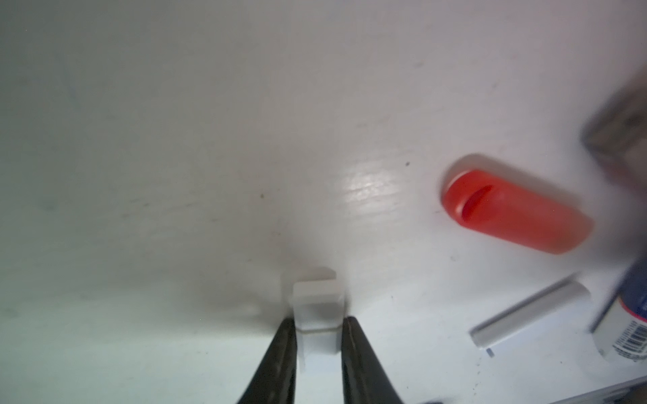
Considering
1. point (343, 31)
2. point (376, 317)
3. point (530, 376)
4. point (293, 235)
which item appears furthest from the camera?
point (530, 376)

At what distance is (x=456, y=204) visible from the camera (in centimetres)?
6.8

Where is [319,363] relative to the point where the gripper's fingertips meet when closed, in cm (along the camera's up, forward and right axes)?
(-1.5, 0.1, -0.1)

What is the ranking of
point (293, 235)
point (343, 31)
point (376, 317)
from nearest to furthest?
point (343, 31) < point (293, 235) < point (376, 317)

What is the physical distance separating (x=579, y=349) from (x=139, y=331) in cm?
25.5

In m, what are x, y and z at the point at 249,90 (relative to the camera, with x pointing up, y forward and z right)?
(0.022, 0.049, -0.015)

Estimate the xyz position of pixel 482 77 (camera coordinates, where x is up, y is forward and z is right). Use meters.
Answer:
(0.027, 0.052, 0.037)

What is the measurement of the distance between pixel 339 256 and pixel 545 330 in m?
0.121

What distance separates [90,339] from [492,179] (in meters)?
0.144

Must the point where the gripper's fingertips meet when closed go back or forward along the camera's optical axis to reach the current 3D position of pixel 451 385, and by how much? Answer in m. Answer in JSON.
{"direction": "forward", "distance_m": 0.056}

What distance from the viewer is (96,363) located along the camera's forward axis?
0.088 meters

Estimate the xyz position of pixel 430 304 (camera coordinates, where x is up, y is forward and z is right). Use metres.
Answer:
(-0.044, 0.100, 0.048)

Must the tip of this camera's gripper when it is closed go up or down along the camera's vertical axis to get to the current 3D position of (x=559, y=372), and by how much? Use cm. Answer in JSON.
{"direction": "down", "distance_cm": 7.2}

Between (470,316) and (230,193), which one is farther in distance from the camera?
(470,316)

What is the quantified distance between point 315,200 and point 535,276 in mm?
107

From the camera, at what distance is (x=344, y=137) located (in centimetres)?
5.6

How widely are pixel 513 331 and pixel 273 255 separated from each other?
0.411ft

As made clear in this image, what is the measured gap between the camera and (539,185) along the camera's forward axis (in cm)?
7.2

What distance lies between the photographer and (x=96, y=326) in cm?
7.8

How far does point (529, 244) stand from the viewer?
82mm

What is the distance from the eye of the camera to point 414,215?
0.237 ft

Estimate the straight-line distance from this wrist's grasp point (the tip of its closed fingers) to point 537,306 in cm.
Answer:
10.5

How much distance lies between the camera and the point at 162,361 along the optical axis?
9.3 centimetres

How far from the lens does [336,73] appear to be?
0.049 meters

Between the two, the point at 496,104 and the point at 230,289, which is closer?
the point at 496,104

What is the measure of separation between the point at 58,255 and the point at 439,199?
0.111 metres

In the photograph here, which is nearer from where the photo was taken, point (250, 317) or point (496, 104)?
point (496, 104)
